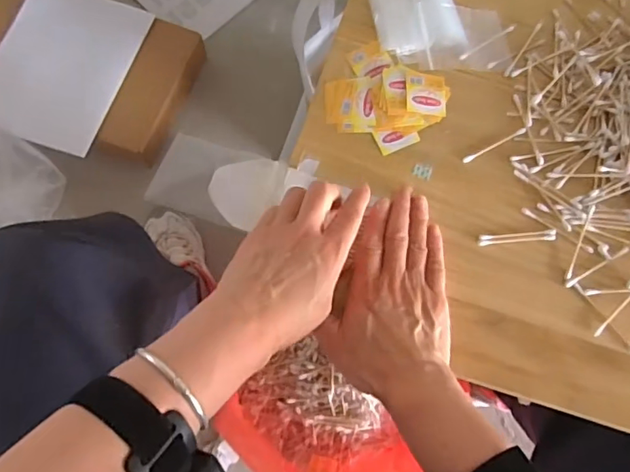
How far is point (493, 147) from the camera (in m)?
0.48
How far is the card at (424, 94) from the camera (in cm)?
49.3
